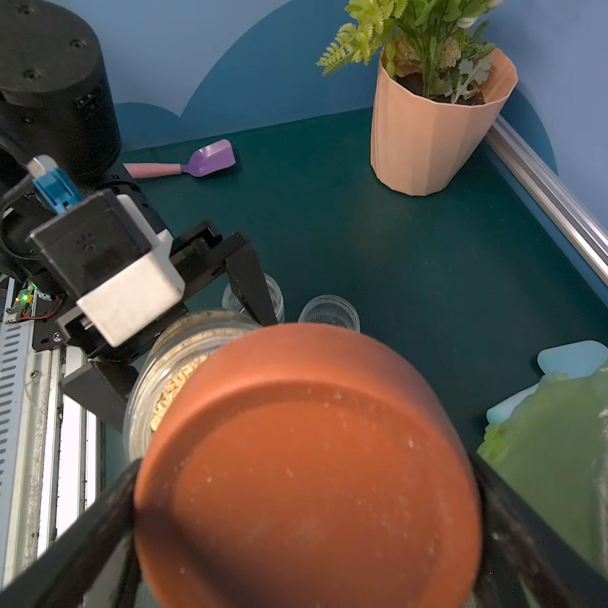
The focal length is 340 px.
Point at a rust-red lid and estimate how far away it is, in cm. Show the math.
Pixel: (305, 492)
Opposite edges: (142, 465), (469, 465)
Size in pixels = 469 - 142 = 327 px
Physical size ≈ 7.1 cm
Distance from the camera = focal length × physical size / size in pixels = 340 × 7.1 / 327 = 7.4 cm
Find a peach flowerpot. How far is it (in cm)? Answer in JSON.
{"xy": [426, 136], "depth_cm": 49.4}
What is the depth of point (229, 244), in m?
0.209
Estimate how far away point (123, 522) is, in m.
0.081
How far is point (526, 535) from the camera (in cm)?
6.5
